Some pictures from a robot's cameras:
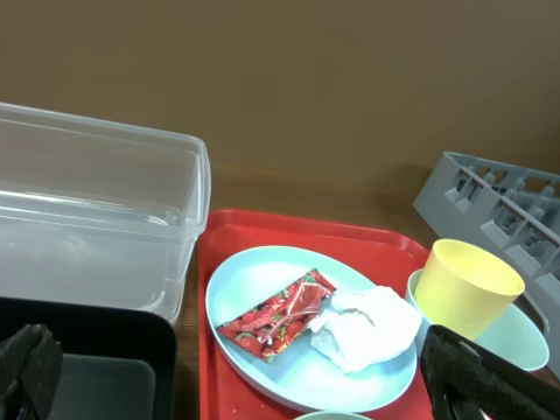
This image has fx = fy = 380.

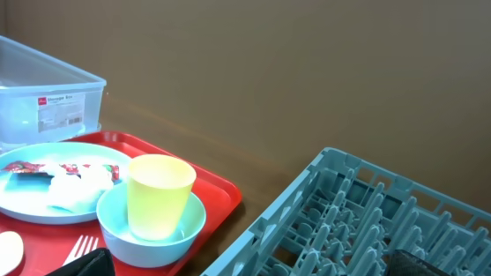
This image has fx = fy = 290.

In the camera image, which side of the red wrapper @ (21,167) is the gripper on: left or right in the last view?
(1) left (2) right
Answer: 2
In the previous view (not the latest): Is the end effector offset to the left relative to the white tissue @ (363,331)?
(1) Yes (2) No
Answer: 1
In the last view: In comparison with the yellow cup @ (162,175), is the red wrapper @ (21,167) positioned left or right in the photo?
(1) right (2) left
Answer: 2
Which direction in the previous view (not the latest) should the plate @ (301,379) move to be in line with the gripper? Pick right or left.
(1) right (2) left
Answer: 2
